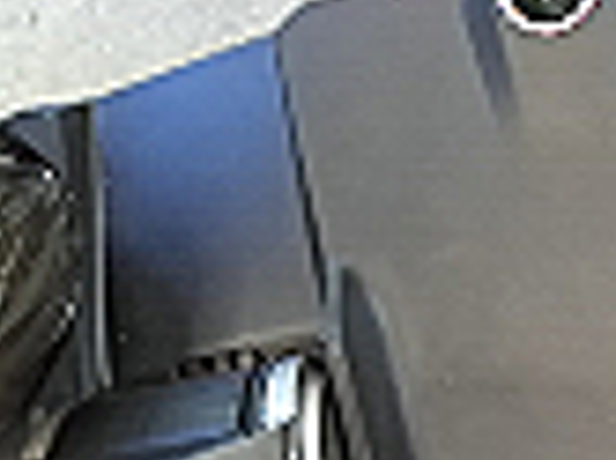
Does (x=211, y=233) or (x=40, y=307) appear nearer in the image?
(x=40, y=307)

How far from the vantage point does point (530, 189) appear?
0.41 meters

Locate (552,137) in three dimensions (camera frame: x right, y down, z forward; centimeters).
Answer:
(14.7, -5.6, 41.5)

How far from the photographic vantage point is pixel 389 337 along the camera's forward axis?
418 mm

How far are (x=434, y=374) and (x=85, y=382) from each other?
209 millimetres

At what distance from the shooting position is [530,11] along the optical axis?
417mm

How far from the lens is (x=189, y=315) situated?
1.540 feet

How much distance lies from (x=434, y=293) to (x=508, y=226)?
2.37 inches

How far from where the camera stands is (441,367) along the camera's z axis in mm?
410

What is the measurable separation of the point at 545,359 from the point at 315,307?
140mm

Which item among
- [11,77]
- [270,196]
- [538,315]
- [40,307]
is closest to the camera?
[40,307]

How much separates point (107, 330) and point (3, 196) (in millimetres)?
163

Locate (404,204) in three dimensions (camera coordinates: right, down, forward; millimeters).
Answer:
(61, -17, 432)

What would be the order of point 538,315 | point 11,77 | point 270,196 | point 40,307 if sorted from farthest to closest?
point 11,77
point 270,196
point 538,315
point 40,307

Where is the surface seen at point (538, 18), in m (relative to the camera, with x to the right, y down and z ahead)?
(0.140, -0.130, 0.417)

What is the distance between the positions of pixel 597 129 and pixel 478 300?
12.3 cm

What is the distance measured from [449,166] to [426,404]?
0.15m

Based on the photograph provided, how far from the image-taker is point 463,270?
41.9 cm

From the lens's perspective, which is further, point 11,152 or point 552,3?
point 552,3

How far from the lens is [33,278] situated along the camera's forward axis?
1.162ft

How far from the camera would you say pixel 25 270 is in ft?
1.15

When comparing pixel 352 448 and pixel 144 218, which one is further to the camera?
pixel 144 218

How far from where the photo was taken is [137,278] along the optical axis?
0.49m
